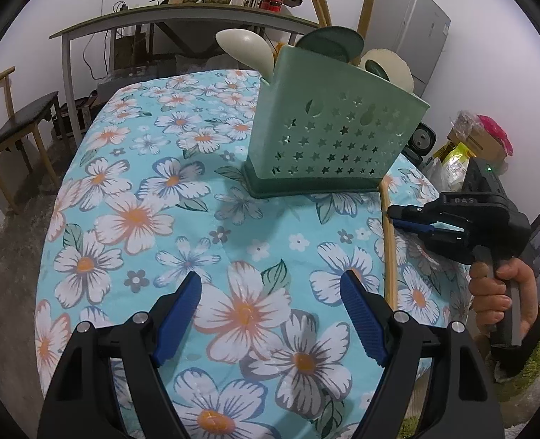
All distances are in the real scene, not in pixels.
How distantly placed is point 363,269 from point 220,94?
0.382 m

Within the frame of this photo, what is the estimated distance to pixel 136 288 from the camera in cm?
12.3

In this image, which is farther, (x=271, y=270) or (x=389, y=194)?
(x=389, y=194)

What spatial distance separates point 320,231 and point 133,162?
0.206 metres

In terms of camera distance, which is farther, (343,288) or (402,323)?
(343,288)

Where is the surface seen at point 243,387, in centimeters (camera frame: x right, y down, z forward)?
(-1.6, 10.0, 10.0)

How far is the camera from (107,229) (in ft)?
0.463

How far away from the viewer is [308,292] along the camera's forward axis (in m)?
0.152

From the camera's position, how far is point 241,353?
0.377 ft

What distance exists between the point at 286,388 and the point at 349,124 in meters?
0.211

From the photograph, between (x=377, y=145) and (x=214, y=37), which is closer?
(x=377, y=145)

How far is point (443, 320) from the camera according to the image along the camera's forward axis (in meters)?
0.155

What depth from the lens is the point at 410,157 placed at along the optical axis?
1.409 m

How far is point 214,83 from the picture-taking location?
390 mm

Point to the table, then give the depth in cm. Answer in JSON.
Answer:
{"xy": [135, 192], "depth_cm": 17.3}

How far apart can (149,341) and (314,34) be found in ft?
0.591

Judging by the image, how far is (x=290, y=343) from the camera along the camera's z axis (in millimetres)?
125

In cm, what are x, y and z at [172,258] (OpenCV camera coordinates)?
(-7.2, 2.8, 14.6)
